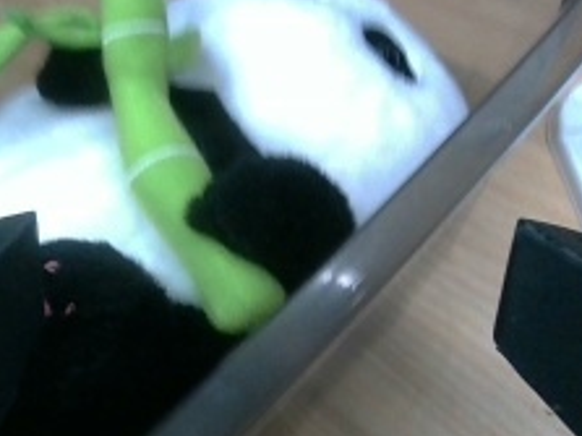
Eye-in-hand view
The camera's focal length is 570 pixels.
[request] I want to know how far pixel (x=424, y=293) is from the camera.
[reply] approximately 244 mm
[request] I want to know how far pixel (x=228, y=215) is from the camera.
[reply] approximately 134 mm
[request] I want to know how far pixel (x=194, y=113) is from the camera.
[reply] approximately 167 mm
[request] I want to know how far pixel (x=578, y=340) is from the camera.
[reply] approximately 82 mm
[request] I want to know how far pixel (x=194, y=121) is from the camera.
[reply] approximately 165 mm
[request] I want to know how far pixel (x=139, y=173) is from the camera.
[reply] approximately 140 mm
